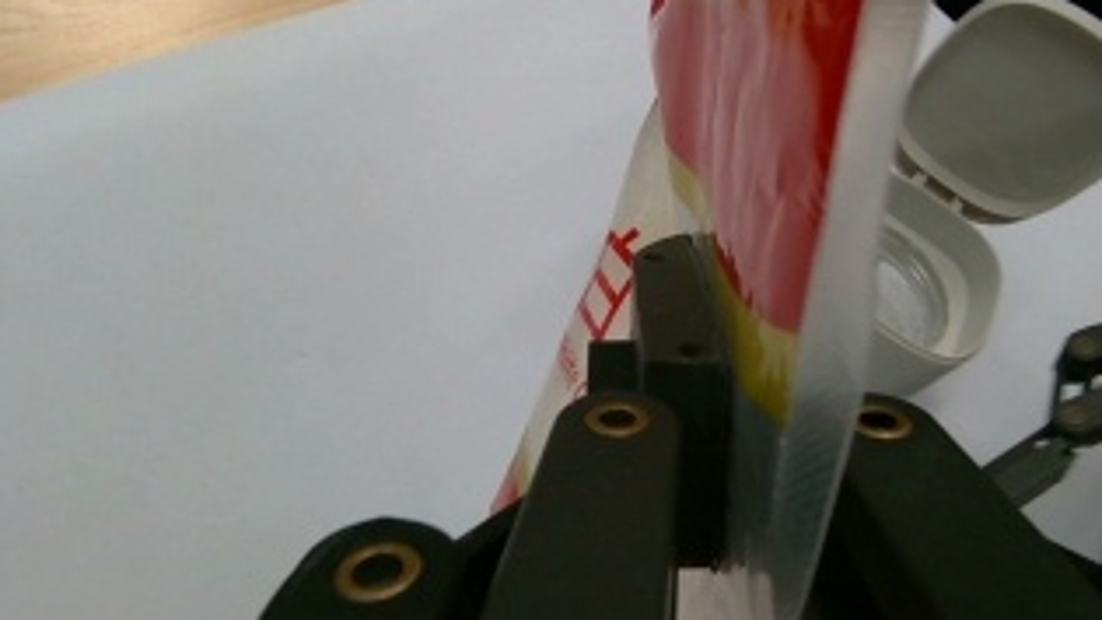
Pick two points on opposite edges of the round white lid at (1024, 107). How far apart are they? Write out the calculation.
Physical span: about 7.3 cm
Edge pixels: (949, 33), (1093, 176)
Apparent span = sqrt((1093 - 949)^2 + (176 - 33)^2) = 203 px
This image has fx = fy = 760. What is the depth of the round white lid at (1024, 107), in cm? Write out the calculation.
Distance = focal length * physical span / apparent span = 760 * 7.3 / 203 = 27.3 cm
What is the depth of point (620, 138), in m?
0.401
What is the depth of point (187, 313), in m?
0.287
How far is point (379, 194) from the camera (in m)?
0.339
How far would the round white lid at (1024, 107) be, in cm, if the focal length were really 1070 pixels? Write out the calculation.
Distance = focal length * physical span / apparent span = 1070 * 7.3 / 203 = 38.5 cm
